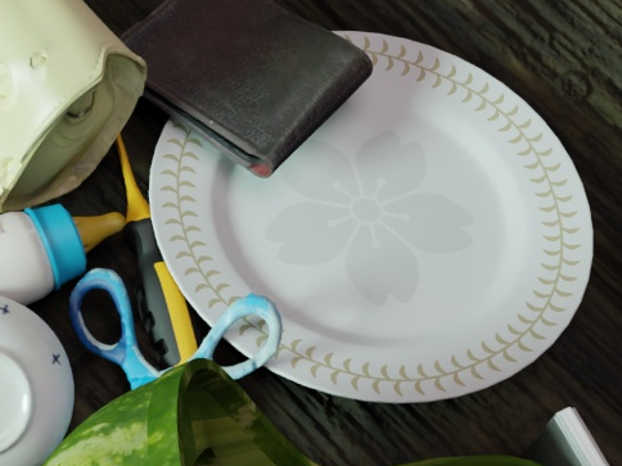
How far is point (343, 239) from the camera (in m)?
0.638
